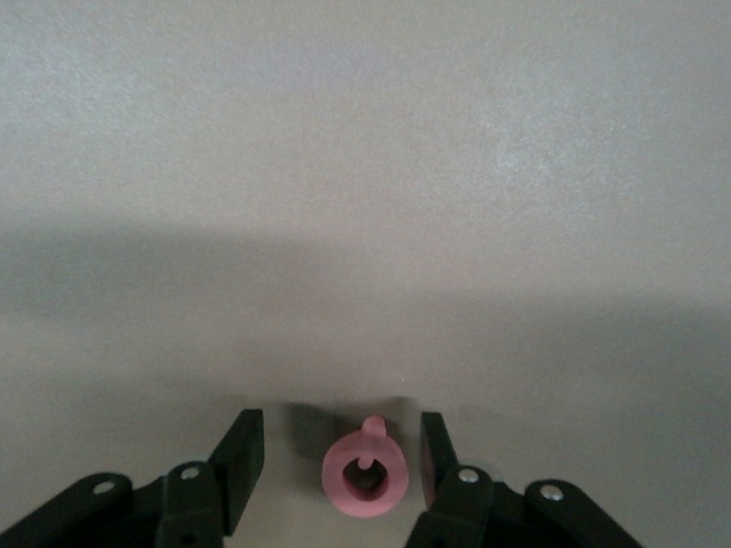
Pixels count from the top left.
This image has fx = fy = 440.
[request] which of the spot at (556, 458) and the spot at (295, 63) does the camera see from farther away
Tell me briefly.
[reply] Probably the spot at (556, 458).
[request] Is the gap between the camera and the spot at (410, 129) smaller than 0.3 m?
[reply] Yes
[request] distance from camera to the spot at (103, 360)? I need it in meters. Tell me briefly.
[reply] 0.16 m from the camera.
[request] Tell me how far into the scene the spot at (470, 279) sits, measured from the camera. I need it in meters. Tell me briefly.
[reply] Close to 0.16 m.
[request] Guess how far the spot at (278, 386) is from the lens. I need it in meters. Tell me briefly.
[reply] About 0.17 m.
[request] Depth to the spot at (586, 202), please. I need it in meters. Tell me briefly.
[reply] Approximately 0.16 m.
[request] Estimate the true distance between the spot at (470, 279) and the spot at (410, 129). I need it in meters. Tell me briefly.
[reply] Roughly 0.06 m.
